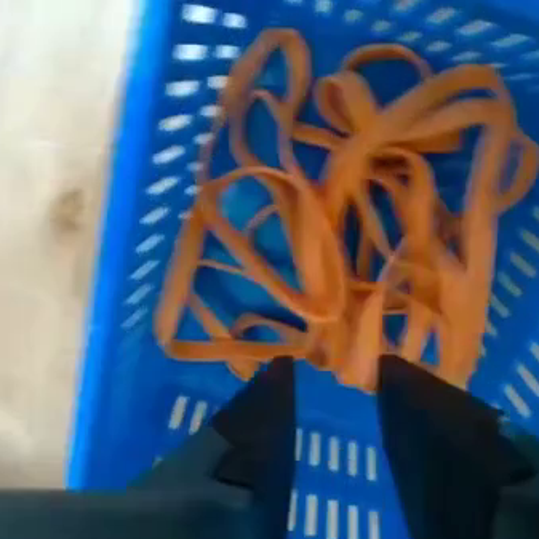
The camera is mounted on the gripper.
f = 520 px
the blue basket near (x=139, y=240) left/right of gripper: left
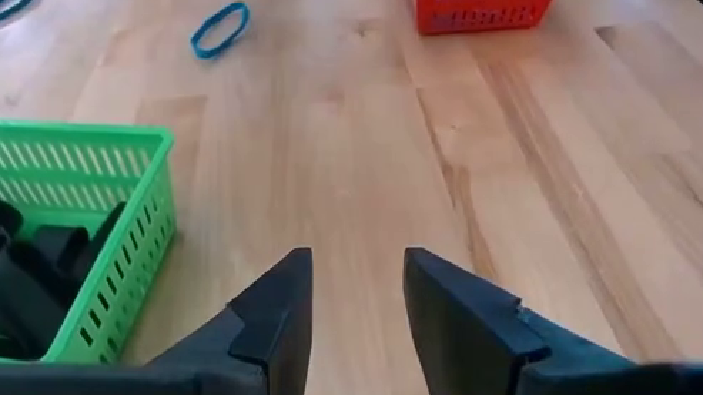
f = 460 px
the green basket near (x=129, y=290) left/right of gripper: left
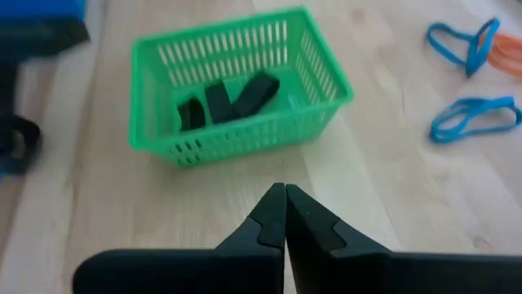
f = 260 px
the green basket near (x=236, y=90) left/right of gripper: left
